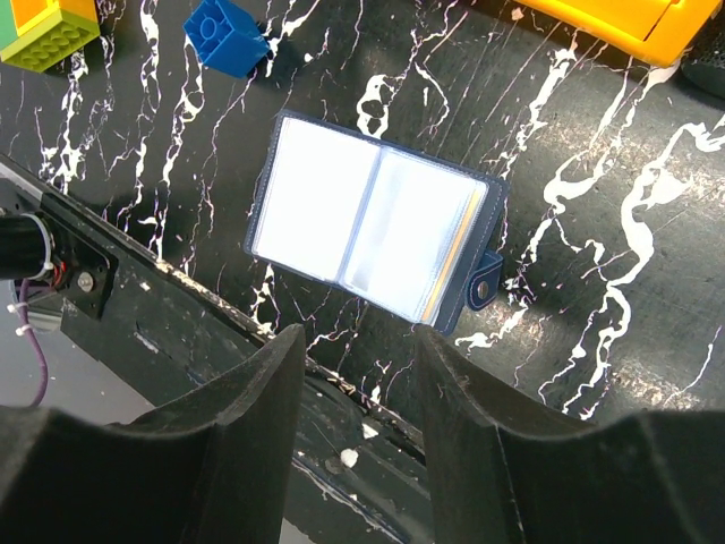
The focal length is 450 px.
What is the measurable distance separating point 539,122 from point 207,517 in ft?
0.83

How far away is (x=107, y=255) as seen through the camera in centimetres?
41.4

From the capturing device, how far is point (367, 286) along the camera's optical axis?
0.29 metres

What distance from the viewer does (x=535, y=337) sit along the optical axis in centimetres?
26.3

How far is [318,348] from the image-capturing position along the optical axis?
0.33m

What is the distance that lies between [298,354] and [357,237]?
0.547 ft

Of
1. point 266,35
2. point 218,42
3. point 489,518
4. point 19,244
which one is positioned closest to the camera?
point 489,518

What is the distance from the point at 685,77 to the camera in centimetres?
21.7

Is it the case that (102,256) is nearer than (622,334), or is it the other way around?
(622,334)

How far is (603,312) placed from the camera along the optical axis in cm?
24.6

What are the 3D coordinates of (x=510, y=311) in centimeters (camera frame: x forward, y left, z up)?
(26.8, -8.9, -2.1)

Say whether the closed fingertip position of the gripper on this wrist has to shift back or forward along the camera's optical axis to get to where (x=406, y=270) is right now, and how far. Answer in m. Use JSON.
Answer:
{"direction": "forward", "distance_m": 0.131}

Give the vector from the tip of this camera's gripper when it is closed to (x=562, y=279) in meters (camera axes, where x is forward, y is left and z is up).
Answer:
(0.104, -0.115, 0.018)

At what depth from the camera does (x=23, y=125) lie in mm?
450

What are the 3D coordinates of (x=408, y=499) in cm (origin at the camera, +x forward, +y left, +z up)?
(31.7, -3.3, -16.0)

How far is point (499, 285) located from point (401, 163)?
0.10 metres

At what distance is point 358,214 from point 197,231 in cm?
15.4

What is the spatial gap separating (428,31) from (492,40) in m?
0.04

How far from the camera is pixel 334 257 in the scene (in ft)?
0.99

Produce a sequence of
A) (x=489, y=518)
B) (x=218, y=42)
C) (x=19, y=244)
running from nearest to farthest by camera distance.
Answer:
(x=489, y=518), (x=218, y=42), (x=19, y=244)

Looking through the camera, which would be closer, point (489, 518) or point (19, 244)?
point (489, 518)

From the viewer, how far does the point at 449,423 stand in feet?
0.30

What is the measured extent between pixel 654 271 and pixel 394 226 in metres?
0.14

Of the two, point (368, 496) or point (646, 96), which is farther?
point (368, 496)

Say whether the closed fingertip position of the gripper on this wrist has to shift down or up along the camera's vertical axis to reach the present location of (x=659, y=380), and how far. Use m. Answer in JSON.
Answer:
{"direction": "down", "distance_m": 0.036}

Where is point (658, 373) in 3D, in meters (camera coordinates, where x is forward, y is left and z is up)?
(0.238, -0.160, -0.052)

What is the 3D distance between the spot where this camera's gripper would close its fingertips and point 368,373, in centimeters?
17.3
